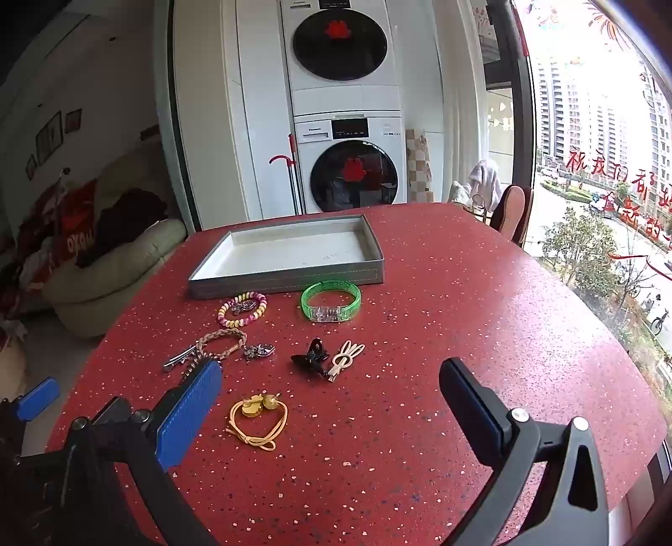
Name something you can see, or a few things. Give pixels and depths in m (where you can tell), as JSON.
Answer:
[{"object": "red table", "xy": [462, 336], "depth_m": 0.250}, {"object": "empty grey tray", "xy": [286, 280], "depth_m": 0.350}, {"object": "yellow hair tie", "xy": [256, 416]}, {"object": "silver charm", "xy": [261, 351], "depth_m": 0.260}, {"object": "green bangle", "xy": [332, 300]}, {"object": "cream bunny clip", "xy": [347, 357], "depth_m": 0.245}]

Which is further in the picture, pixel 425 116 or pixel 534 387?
pixel 425 116

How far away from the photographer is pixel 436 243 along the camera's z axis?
1.473ft

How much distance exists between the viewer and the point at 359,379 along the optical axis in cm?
22.6

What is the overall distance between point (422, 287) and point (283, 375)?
0.707 ft

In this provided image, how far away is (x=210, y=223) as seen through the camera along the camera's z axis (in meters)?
1.166

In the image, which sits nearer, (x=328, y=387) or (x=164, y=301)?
(x=328, y=387)

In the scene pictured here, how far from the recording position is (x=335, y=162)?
1.289 m

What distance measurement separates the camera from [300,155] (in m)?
1.256

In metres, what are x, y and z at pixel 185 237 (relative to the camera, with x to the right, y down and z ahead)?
(-0.758, -0.264, 1.203)

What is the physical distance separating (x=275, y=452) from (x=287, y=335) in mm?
139

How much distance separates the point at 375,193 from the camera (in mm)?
1395

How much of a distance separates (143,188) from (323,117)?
116.4 cm

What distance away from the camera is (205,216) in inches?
44.93

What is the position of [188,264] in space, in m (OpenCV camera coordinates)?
(-0.300, -0.048, 0.494)

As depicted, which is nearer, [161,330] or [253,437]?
[253,437]

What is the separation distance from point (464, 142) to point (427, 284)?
3.671ft

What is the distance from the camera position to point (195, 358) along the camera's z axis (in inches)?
10.18
